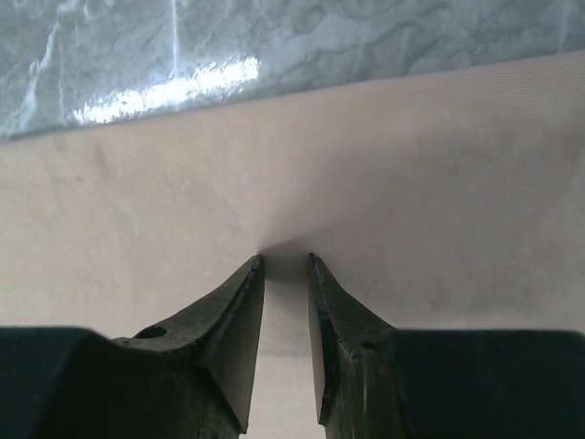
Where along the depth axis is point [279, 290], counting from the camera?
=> around 158 mm
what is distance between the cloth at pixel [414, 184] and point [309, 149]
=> around 40 mm
